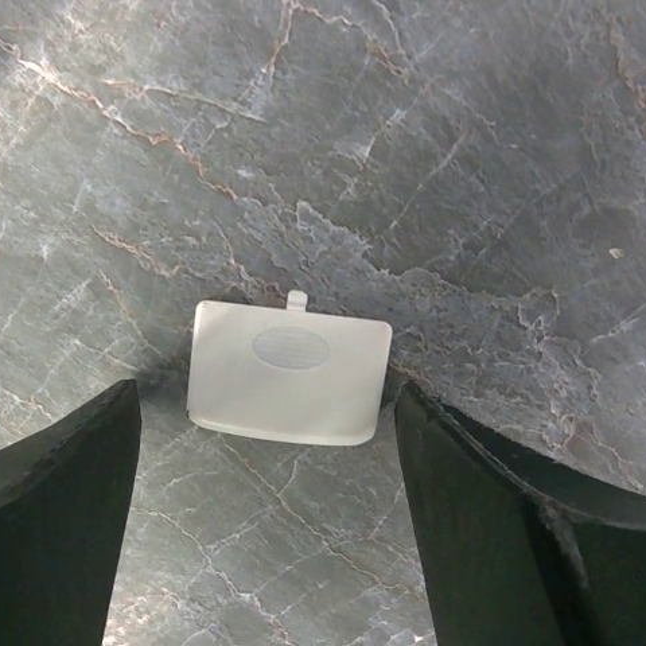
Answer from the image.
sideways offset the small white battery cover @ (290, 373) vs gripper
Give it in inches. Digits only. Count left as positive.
-0.2
